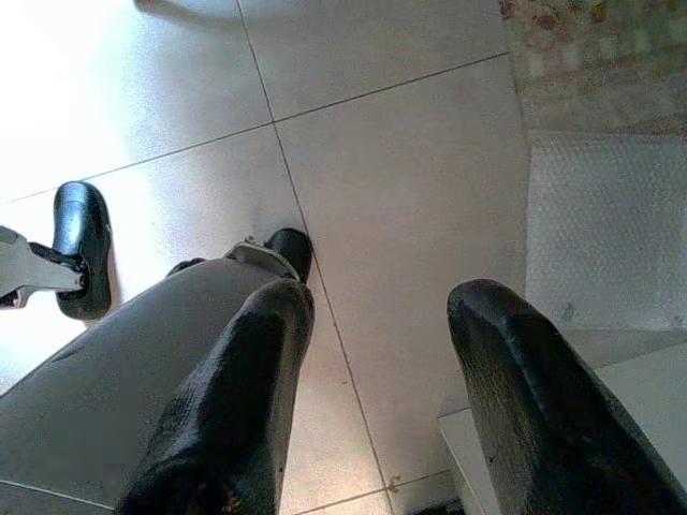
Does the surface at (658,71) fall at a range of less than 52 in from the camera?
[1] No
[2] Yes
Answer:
[2]
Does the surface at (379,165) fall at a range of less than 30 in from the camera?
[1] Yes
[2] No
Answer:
[1]
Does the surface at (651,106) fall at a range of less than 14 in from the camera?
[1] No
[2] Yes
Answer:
[1]
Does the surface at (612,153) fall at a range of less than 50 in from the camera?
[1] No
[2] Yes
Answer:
[2]
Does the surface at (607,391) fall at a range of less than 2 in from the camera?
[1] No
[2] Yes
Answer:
[1]
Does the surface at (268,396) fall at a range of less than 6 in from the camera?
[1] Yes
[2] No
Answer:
[1]
